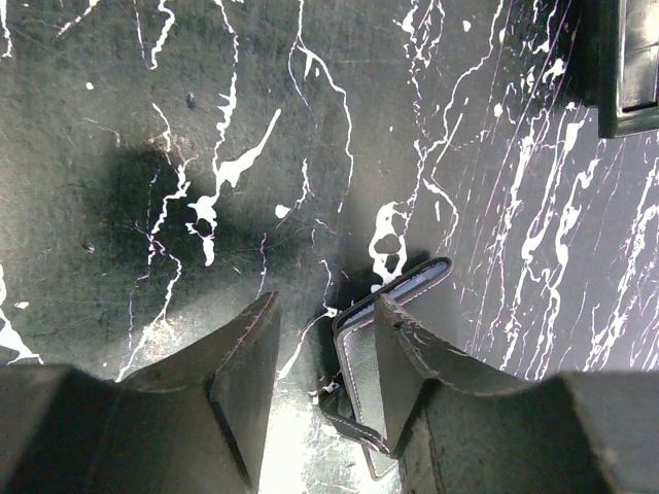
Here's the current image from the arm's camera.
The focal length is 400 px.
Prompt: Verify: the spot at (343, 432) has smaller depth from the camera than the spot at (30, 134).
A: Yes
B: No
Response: B

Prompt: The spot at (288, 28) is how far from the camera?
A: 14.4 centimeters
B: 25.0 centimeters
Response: A

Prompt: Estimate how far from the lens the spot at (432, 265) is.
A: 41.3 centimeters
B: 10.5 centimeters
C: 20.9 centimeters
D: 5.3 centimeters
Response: C

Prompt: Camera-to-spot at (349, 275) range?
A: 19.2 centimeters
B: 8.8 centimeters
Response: A

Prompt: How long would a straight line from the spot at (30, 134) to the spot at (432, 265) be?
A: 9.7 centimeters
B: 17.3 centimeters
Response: B

